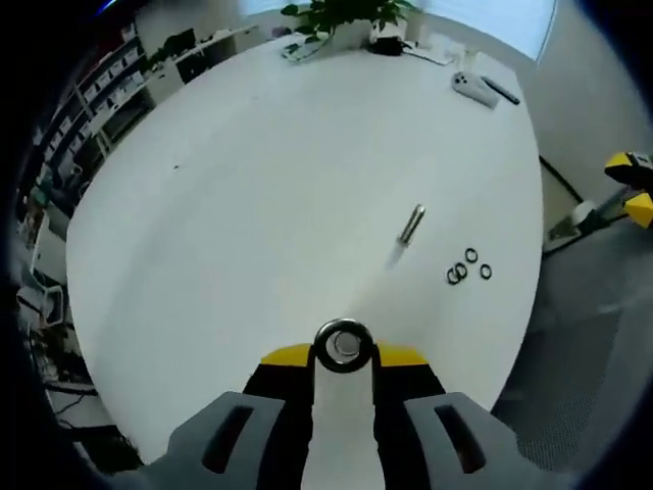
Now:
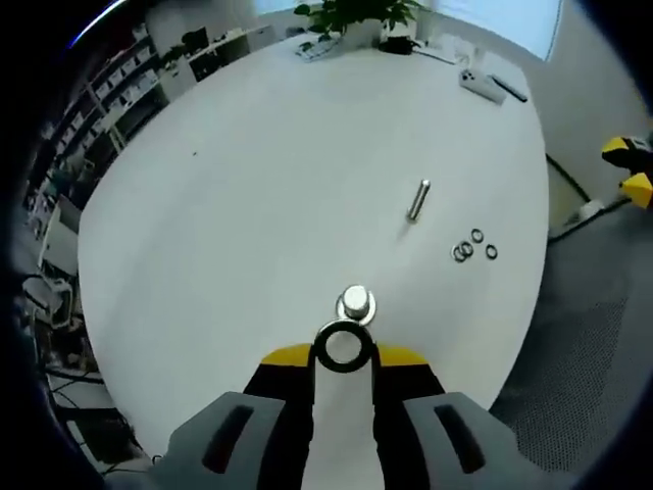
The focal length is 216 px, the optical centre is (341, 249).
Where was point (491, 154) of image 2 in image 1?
[485, 165]
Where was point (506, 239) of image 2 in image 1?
[500, 256]
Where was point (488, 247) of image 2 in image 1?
[482, 267]
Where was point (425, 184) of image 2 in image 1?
[420, 210]
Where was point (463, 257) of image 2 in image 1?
[457, 279]
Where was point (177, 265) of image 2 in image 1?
[164, 288]
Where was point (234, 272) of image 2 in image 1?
[222, 297]
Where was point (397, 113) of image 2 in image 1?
[388, 121]
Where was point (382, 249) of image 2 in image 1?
[373, 273]
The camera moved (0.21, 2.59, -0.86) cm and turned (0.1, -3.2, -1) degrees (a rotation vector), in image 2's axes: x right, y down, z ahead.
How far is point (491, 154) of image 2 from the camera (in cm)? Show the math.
Match in image 1: (485, 165)
Lens distortion: too large to triangulate
Depth by eye ≈ 27.6 cm
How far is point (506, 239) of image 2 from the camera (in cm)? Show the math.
Match in image 1: (500, 256)
Lens distortion: too large to triangulate
Depth by eye ≈ 21.7 cm
